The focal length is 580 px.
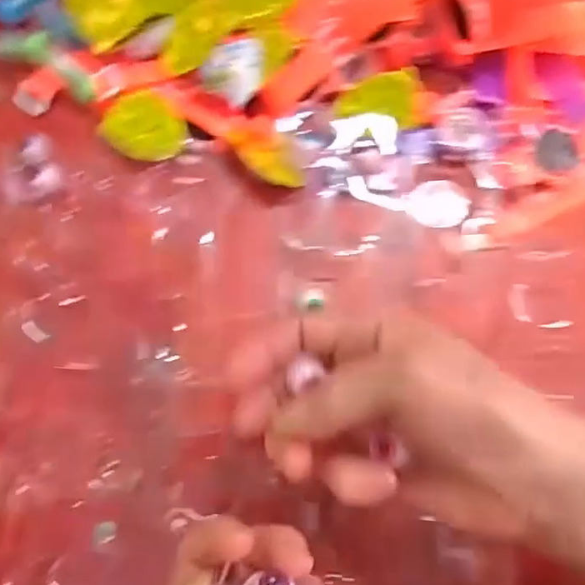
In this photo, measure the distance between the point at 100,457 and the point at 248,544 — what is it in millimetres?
130

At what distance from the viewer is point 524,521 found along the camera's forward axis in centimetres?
20.6

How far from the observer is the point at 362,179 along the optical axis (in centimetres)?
34.8

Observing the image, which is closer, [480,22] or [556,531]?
[556,531]

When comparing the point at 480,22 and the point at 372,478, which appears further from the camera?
the point at 480,22

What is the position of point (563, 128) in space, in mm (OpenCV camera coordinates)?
(171, -104, 370)

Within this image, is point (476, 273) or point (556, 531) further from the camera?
point (476, 273)

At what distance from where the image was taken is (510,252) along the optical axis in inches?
13.94

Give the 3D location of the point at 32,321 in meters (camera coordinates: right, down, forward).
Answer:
(-0.150, 0.016, 0.330)

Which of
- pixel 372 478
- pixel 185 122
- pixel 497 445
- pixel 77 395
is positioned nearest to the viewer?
pixel 497 445

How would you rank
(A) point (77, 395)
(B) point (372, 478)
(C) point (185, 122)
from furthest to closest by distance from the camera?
(C) point (185, 122)
(A) point (77, 395)
(B) point (372, 478)

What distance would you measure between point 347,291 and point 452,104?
5.47 inches

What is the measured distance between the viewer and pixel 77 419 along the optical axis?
0.320 m

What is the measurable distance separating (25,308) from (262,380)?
0.166 meters

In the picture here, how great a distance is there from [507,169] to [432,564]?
0.737 ft

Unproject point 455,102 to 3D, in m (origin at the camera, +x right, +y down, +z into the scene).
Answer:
(0.101, -0.119, 0.363)

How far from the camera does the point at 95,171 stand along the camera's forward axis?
1.181 feet

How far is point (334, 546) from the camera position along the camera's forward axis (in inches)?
12.32

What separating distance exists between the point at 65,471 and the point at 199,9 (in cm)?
28.3

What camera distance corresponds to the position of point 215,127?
356 millimetres

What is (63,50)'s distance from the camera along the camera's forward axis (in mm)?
367

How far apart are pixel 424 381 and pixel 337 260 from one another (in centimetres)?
14.9

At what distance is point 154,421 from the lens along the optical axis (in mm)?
323
